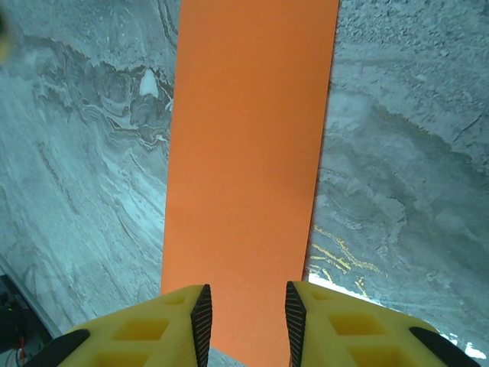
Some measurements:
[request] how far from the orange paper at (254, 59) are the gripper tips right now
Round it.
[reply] Around 0.11 m
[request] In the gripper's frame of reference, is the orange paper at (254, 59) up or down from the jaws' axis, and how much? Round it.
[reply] Up by 0.06 m
